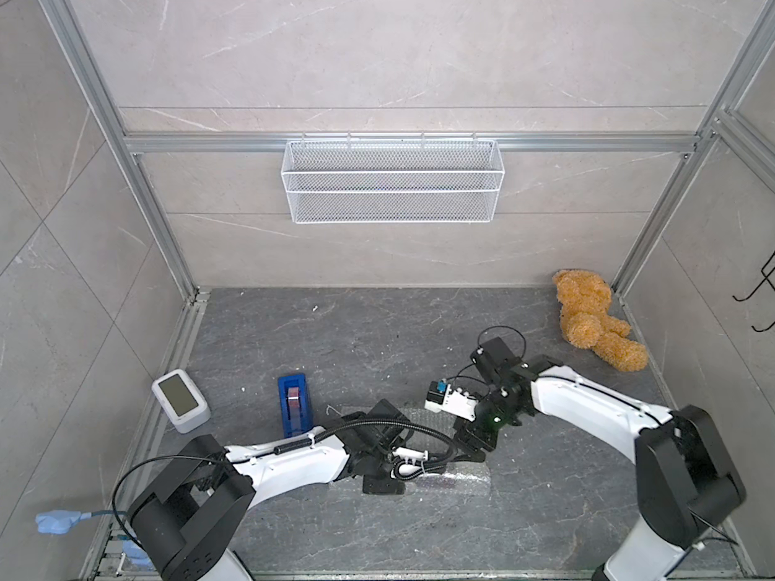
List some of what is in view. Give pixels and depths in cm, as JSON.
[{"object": "clear bubble wrap sheet", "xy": [466, 477], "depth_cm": 84.2}, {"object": "white digital timer", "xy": [182, 401], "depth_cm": 96.4}, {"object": "tan teddy bear", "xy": [580, 314], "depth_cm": 96.9}]
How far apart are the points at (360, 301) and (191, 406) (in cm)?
48.7
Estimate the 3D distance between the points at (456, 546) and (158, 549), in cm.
54.6
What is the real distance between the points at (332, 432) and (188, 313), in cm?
81.6
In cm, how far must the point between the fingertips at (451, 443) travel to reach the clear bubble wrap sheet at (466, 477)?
6.9
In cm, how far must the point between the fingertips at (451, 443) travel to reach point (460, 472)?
5.7
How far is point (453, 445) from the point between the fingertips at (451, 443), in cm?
7.8
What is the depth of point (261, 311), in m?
1.184
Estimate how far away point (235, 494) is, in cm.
45.2
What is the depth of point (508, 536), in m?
0.832
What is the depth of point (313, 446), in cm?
58.1
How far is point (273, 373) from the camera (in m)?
1.062
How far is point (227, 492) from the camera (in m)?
0.451
